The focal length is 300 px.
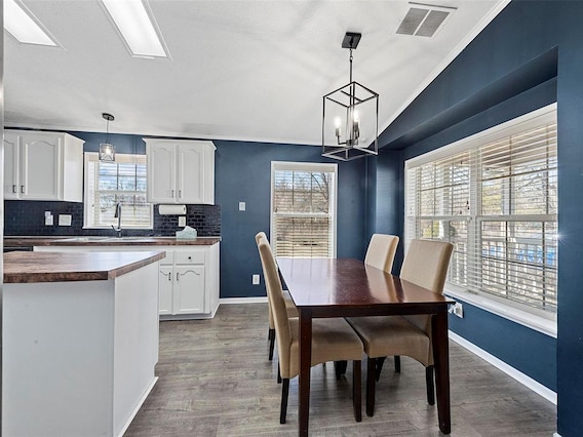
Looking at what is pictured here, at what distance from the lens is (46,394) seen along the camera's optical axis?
1.43 metres

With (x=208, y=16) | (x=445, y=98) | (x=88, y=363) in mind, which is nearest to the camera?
(x=88, y=363)

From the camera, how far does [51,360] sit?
1426 mm

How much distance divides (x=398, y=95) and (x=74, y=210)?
13.2ft

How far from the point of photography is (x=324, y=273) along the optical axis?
2321 millimetres

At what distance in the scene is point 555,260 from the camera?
2011mm

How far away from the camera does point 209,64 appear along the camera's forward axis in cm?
265

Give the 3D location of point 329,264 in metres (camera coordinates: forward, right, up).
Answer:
(2.76, 0.35, -0.42)

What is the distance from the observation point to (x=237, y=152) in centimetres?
410

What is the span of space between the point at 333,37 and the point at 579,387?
2588 millimetres

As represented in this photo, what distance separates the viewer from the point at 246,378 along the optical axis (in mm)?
2177

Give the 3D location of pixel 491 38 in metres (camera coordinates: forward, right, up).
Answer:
(2.09, 1.39, 1.26)

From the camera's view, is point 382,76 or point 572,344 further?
point 382,76

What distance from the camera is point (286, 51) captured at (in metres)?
2.47

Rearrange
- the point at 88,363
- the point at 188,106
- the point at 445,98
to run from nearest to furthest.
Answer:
the point at 88,363 → the point at 445,98 → the point at 188,106

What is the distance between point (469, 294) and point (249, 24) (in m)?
2.91

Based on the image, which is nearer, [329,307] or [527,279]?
[329,307]

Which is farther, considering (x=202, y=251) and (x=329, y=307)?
(x=202, y=251)

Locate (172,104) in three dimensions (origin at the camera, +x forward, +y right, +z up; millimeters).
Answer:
(3268, -1270, 1227)

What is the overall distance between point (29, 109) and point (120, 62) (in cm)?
162

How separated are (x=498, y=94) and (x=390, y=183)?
5.97ft

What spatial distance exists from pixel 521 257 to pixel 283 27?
2475 millimetres

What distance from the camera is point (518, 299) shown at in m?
2.31
